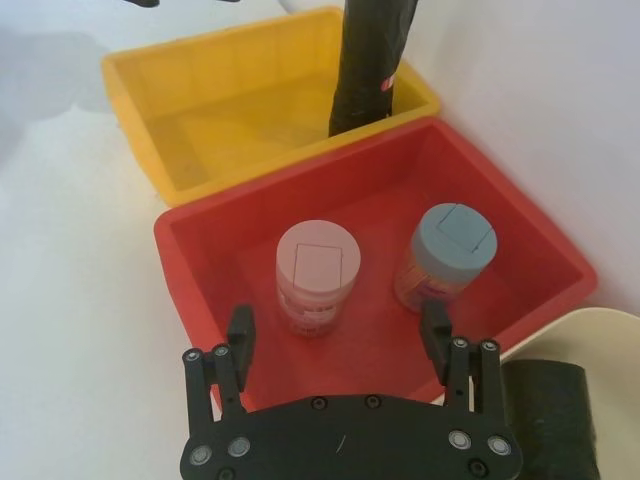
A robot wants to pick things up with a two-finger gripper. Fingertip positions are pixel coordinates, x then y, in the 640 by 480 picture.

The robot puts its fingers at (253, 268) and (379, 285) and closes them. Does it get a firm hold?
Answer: Yes

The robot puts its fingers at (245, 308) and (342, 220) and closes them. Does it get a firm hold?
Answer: Yes

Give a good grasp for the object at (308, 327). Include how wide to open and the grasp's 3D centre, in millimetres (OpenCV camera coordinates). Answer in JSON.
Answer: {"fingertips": [[262, 272], [370, 283]], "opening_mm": 69, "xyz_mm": [-4, 25, 251]}

